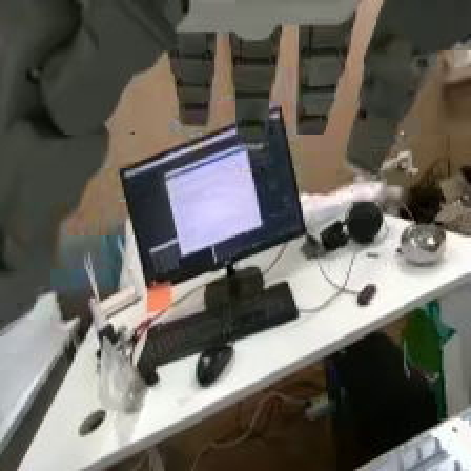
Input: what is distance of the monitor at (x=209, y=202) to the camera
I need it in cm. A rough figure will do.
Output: 94 centimeters
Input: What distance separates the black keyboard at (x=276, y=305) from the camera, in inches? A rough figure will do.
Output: 31 inches
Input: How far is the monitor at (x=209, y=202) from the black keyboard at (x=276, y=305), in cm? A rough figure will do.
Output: 33 centimeters
